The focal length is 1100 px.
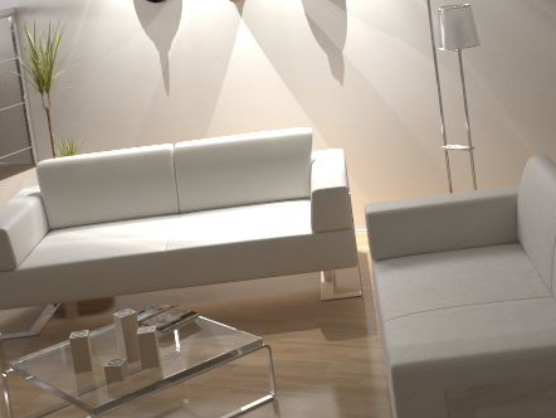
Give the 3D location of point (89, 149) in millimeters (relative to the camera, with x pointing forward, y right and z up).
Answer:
(7196, -1219, 391)

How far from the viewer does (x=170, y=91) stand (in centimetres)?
679

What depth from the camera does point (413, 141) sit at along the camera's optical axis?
20.2 feet

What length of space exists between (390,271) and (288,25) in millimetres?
2298

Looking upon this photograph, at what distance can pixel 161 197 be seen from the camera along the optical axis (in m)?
5.78

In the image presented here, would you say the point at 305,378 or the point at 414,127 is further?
the point at 414,127

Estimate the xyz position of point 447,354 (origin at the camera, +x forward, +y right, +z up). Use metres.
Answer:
(3.08, 0.46, -0.39)

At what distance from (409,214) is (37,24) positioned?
11.5 ft

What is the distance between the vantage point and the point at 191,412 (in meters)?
4.39

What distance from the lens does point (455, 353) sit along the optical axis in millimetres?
3079

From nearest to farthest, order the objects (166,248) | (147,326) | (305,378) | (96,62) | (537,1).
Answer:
(147,326), (305,378), (166,248), (537,1), (96,62)

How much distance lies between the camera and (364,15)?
606 cm

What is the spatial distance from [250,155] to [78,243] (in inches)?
38.5

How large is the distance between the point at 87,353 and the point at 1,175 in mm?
3217

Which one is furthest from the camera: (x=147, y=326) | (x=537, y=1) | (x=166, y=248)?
(x=537, y=1)

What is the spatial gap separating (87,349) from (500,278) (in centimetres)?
155

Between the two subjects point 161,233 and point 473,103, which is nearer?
point 161,233

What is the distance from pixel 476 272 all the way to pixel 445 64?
198 cm

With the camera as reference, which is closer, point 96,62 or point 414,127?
point 414,127

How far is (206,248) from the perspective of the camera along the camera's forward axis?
5.21 m

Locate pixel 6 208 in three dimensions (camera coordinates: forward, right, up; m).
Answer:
(5.60, -1.36, 0.01)

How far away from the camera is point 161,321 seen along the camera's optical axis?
14.9 ft

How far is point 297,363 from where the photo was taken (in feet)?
15.4
